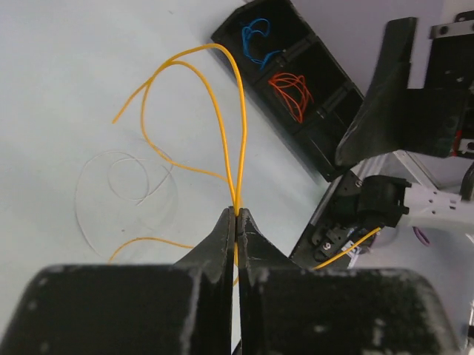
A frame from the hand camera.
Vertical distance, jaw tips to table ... 31.8 centimetres
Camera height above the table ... 45.3 centimetres
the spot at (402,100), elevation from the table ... 32.3 centimetres
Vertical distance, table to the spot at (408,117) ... 31.9 centimetres
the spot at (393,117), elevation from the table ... 31.6 centimetres
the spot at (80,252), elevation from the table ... 0.0 centimetres
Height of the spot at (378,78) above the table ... 32.5 centimetres
